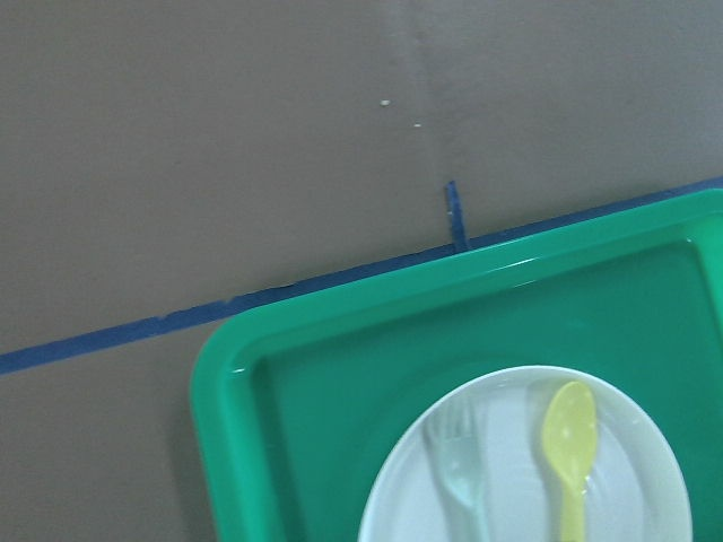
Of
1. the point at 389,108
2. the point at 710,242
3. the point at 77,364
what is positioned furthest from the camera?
the point at 710,242

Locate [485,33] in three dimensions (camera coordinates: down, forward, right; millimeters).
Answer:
(-149, 324, 76)

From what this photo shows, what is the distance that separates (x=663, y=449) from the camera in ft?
0.98

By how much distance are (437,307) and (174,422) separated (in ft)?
0.51

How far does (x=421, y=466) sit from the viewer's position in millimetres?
286

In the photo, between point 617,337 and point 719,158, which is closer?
point 617,337

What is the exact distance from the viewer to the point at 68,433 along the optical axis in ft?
0.87

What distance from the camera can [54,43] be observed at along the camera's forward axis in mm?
282

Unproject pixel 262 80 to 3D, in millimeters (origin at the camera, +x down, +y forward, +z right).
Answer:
(-109, 298, -56)

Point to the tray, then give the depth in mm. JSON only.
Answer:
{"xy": [329, 385], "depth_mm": 285}

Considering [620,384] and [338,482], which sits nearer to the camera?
[338,482]

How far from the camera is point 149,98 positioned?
288 millimetres

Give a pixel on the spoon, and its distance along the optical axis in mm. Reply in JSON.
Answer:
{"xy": [571, 446], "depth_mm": 299}

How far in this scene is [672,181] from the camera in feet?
1.10

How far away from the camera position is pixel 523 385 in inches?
11.75

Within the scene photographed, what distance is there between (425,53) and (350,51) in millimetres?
45

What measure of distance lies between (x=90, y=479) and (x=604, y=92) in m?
0.37

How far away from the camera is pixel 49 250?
10.70 inches

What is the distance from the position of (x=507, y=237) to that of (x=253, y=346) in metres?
0.16
